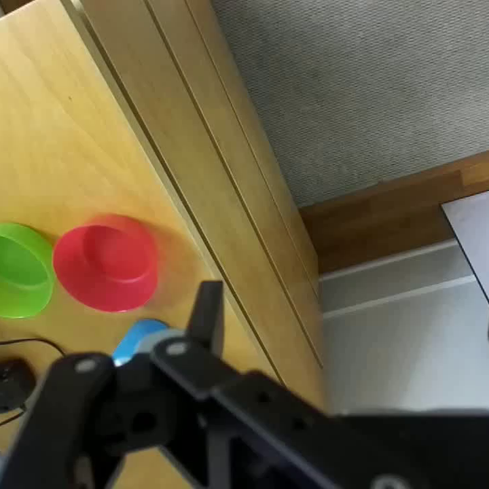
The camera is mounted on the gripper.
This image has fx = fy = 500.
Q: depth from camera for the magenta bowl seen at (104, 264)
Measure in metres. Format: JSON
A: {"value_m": 0.604}
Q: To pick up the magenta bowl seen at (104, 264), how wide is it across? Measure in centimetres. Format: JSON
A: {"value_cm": 11.7}
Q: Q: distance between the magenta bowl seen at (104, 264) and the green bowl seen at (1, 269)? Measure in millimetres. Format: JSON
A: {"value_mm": 133}
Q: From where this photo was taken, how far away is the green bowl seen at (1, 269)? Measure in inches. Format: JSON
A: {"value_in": 24.3}
